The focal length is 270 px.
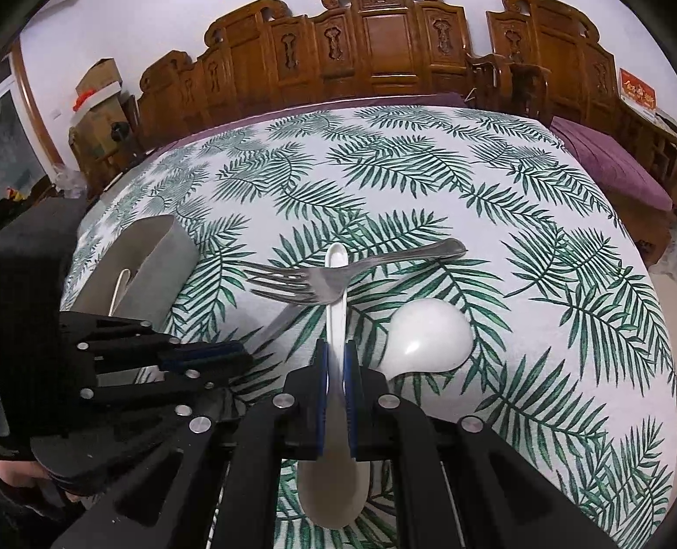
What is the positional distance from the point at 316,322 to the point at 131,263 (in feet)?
0.900

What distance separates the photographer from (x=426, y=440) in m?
0.059

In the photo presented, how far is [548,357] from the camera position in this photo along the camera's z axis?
0.133 meters

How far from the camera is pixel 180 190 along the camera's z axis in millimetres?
421

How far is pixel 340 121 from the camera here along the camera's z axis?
47.2cm

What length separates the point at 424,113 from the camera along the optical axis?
1.454ft

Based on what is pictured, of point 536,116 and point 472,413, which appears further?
point 536,116

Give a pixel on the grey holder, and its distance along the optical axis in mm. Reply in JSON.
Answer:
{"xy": [157, 259], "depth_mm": 207}

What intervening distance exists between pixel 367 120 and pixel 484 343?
1.482ft

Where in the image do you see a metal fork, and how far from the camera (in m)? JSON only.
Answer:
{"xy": [337, 272], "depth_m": 0.157}

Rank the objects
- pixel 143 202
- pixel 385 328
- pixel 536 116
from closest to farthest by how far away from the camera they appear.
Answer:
pixel 385 328
pixel 143 202
pixel 536 116

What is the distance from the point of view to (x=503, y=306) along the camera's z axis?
0.166 meters

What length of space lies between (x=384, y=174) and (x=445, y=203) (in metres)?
0.089

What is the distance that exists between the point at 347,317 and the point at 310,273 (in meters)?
0.046

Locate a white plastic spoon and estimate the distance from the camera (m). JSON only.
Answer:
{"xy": [336, 323], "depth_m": 0.131}

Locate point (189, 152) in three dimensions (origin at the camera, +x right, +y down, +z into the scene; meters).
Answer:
(-0.408, -0.339, 0.601)

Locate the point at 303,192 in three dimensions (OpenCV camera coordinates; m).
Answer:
(-0.041, -0.098, 0.308)

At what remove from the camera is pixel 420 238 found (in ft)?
0.732

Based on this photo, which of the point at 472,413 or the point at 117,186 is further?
the point at 117,186

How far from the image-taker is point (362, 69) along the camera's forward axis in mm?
925
